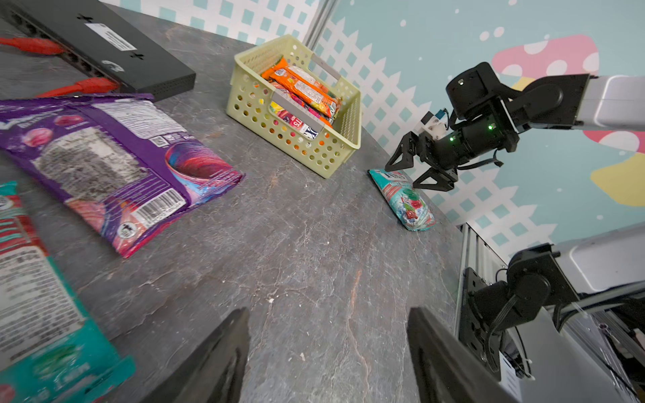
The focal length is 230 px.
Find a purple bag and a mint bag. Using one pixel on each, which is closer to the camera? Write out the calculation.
Purple bag: at (104, 164), depth ~ 18.6 cm
Mint bag: at (406, 204), depth ~ 45.5 cm
Depths: 18.6 < 45.5
Closer: purple bag
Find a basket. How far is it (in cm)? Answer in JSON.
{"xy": [278, 139], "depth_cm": 36.1}
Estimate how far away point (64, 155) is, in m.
0.17
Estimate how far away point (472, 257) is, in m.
0.54
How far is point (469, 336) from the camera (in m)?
0.34
